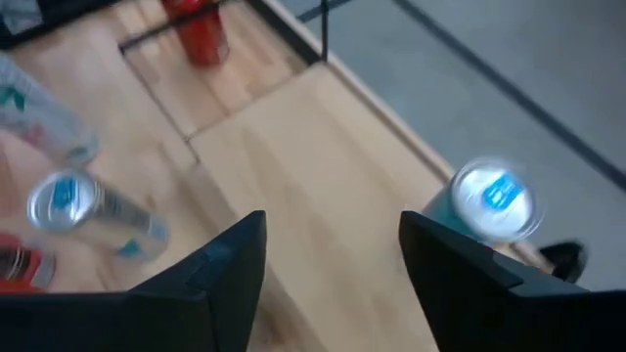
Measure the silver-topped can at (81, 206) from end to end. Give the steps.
True size ~ 13.3 cm
Edges: (32, 190), (167, 235)
Size in the image = sqrt((167 - 32)**2 + (235 - 190)**2) = 142 px
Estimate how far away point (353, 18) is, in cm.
166.3
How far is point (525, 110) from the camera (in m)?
1.395
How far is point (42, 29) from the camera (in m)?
0.504
